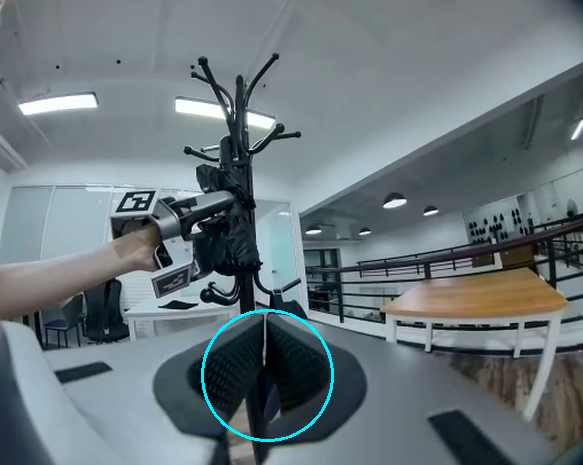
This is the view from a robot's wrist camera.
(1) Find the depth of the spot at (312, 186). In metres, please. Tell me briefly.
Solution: The spot at (312, 186) sits 3.42 meters from the camera.
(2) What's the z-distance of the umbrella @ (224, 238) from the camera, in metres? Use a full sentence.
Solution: The distance between the camera and the umbrella @ (224, 238) comes out to 0.25 meters.
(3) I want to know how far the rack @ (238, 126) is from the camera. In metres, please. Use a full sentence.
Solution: The picture puts the rack @ (238, 126) at a depth of 0.40 meters.
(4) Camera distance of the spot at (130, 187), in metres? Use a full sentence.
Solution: The spot at (130, 187) appears at a camera distance of 2.11 meters.
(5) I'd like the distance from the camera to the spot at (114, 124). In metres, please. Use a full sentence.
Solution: From the viewpoint of this photo, the spot at (114, 124) is 1.82 meters away.
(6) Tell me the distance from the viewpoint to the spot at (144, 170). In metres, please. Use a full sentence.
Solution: Looking through the camera, the spot at (144, 170) is about 2.28 meters away.
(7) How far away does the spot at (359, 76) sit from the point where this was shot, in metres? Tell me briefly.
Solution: The spot at (359, 76) sits 2.21 meters from the camera.
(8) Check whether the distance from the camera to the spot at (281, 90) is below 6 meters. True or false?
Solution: true
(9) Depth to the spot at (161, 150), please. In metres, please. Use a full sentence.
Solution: The distance from the camera to the spot at (161, 150) is 2.47 meters.
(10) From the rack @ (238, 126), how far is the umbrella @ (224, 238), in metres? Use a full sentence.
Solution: Going straight from the rack @ (238, 126) to the umbrella @ (224, 238) covers 0.34 meters.
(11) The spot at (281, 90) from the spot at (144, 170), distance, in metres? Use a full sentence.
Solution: The real-world distance between the spot at (281, 90) and the spot at (144, 170) is approximately 2.78 meters.
